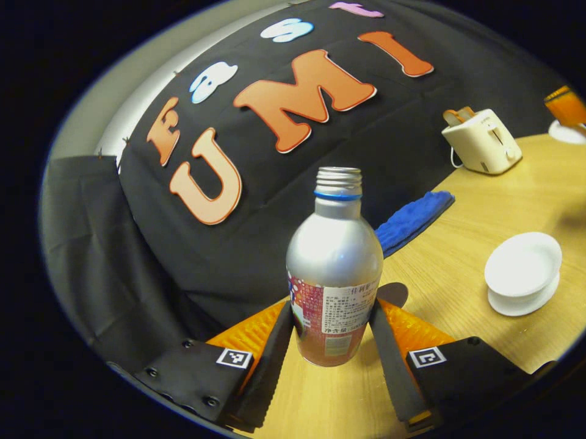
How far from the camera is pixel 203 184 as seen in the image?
0.62 m

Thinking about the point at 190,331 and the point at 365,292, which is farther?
the point at 190,331

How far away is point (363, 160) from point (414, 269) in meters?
0.37

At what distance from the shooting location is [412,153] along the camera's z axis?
475 mm

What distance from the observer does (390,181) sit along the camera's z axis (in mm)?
503

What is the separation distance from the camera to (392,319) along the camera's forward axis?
9.5 cm

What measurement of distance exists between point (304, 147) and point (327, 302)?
498mm

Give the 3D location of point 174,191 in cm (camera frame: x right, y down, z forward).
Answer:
(-46.7, -12.5, 65.7)

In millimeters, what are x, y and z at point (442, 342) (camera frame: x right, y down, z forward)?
(72, 74, 58)

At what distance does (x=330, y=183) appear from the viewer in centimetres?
9.4

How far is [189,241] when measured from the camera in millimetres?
652

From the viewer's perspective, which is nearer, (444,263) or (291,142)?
(444,263)

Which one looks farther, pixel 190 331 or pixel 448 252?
pixel 190 331

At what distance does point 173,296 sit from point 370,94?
103.9 cm

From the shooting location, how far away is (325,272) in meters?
0.09

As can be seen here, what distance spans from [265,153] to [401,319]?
21.56 inches

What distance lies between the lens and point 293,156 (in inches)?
20.51

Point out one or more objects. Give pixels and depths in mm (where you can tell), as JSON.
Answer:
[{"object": "water bottle", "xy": [335, 268]}, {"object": "worktop", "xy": [486, 207], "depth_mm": 221}, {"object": "teacup", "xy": [522, 273]}]
